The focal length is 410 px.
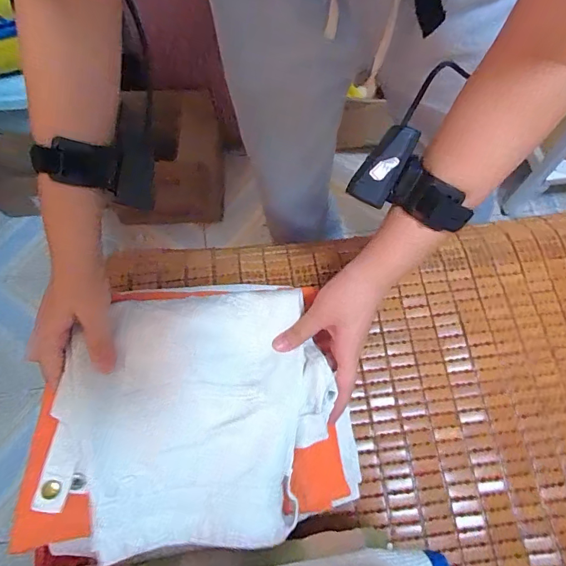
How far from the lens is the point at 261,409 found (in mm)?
350

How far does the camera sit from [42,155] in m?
0.33

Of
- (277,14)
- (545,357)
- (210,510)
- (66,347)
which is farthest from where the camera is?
(545,357)

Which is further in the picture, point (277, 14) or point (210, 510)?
point (277, 14)

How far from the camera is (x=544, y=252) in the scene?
0.53 meters

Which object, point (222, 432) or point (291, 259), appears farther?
point (291, 259)

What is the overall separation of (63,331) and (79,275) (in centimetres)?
5.1

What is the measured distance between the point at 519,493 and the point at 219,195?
95.7 cm

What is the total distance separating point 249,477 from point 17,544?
0.20m

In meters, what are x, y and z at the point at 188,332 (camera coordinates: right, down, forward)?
(-0.090, 0.047, 0.390)

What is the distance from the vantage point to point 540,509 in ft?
1.41

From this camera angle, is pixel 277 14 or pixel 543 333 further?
pixel 543 333

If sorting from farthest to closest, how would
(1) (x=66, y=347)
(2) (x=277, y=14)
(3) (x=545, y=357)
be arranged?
1. (3) (x=545, y=357)
2. (2) (x=277, y=14)
3. (1) (x=66, y=347)

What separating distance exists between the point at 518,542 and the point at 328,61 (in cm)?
54.4

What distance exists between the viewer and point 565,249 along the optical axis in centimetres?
53.1

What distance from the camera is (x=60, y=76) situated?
0.32 m

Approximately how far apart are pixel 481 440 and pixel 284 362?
0.806ft

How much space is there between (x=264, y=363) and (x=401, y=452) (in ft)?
0.65

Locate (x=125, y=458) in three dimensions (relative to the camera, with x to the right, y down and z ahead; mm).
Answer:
(-129, 143, 339)

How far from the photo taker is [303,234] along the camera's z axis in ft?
2.35

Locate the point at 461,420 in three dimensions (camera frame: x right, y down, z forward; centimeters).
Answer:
(19.7, 15.2, 45.8)

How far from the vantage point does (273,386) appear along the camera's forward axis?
0.36 m

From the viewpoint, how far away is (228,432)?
1.135 ft
